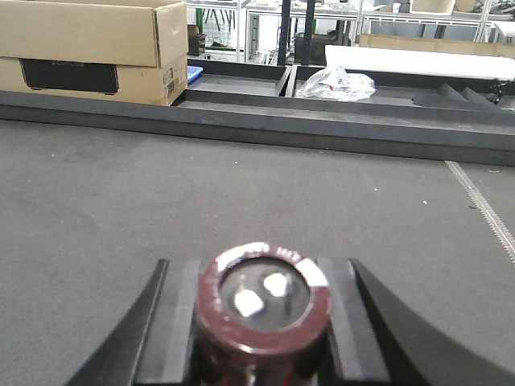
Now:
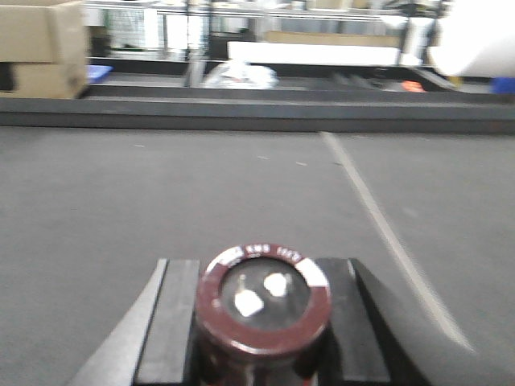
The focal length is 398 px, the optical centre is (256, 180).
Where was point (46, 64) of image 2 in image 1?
[148, 68]
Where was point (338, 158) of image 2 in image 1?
[471, 197]
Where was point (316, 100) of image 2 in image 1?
[433, 119]
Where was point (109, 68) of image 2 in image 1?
[201, 69]
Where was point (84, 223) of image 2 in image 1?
[178, 256]
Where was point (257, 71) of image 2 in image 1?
[358, 79]
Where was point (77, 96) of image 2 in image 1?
[173, 100]
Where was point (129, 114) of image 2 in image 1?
[226, 126]
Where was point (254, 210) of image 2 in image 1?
[373, 261]
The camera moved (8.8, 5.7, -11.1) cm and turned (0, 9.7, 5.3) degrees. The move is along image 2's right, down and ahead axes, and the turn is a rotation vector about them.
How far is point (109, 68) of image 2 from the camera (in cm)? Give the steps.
Same point in image 1: (201, 69)
Lens distortion: small
Corrected for the turn = (201, 69) rotated by (0, -9.7, -5.3) degrees = (119, 73)
Disparity in x = 119 − 109 = 10 px
Pixels from centre = 119 − 256 = -137 px
Depth = (focal length × move right − pixels from centre × move ahead) ÷ disparity = (398 × 8.8 − (-137) × (-11.1)) ÷ 10 = (3502.4 − 1520.7) ÷ 10 = 1981.7 ÷ 10 = 198.2 cm
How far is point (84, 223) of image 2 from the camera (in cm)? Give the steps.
Same point in image 1: (178, 256)
Lens distortion: small
Corrected for the turn = (178, 256) rotated by (0, -9.7, -5.3) degrees = (113, 270)
Disparity in y = 270 − 223 = 47 px
Pixels from centre = 270 − 180 = 90 px
Depth = (focal length × move down − pixels from centre × move ahead) ÷ disparity = (398 × 5.7 − 90 × (-11.1)) ÷ 47 = (2268.6 − (-999)) ÷ 47 = 3267.6 ÷ 47 = 69.5 cm
